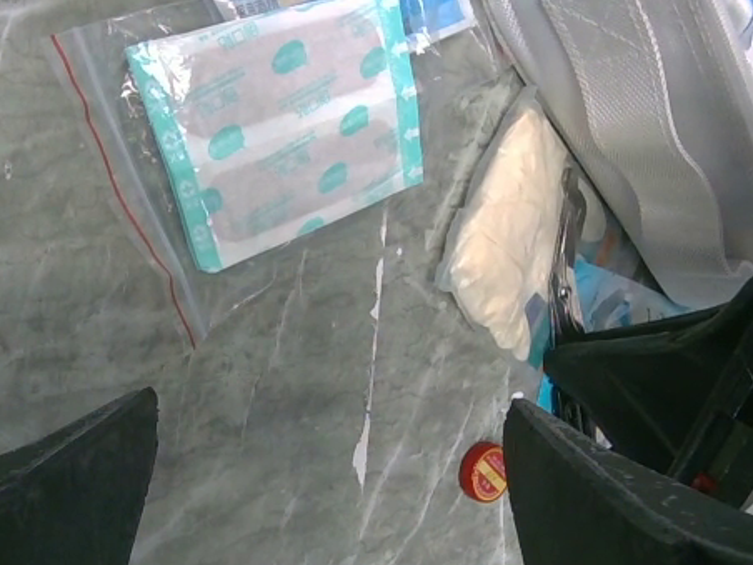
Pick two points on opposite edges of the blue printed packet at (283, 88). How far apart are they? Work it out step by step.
Real size ≈ 6.5 cm
Opposite edges: (259, 16), (328, 222)
Size in the image = √((328 - 259)² + (222 - 16)²) = 217 px
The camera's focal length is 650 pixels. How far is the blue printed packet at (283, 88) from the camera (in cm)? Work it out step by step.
Depth = focal length · real size / size in the image = 650 · 6.5 / 217 = 19.5 cm
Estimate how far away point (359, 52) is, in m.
0.202
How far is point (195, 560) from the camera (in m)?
0.214
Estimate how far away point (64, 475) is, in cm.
10.2
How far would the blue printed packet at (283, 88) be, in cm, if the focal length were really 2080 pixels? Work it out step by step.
Depth = focal length · real size / size in the image = 2080 · 6.5 / 217 = 62.3 cm
